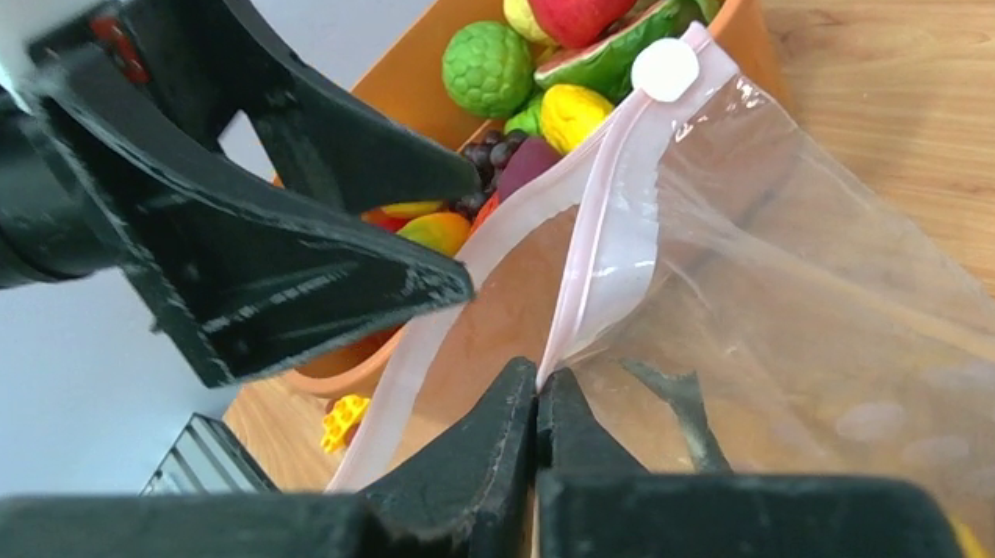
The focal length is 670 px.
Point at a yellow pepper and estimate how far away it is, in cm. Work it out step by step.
Position in the image: (576, 110)
Endpoints: (545, 136), (590, 91)
Apparent size = √((590 - 545)² + (136 - 91)²) = 64 px
Actual size ≈ 4.2 cm
Distance from the camera = focal length · actual size / apparent size = 670 · 4.2 / 64 = 44.0 cm
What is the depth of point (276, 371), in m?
0.211
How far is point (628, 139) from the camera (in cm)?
16.7
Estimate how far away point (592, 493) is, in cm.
3.4
